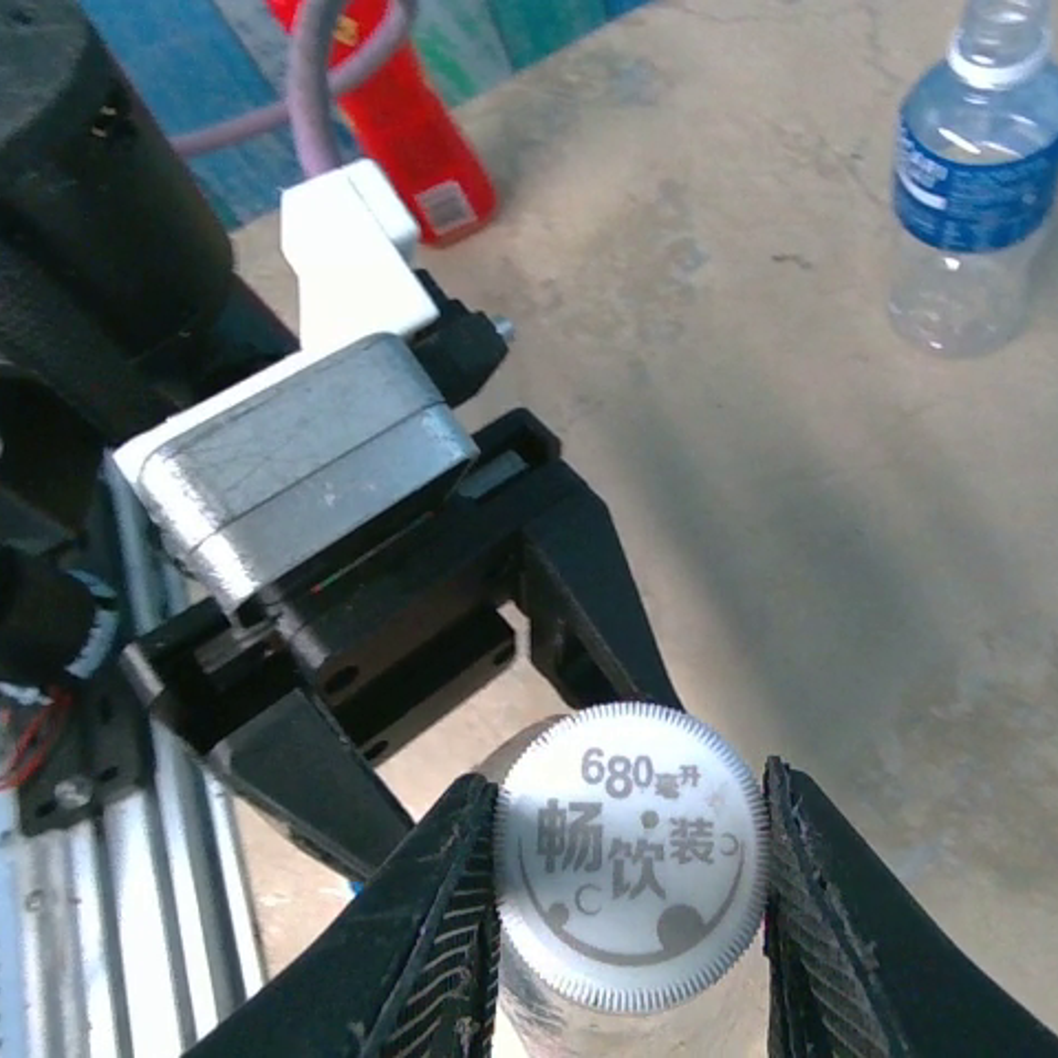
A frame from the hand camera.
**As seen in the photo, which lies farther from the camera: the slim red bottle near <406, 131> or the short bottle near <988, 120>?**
the slim red bottle

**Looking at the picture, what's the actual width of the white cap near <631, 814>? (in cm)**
2.7 centimeters

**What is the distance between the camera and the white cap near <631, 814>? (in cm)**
8.7 centimeters

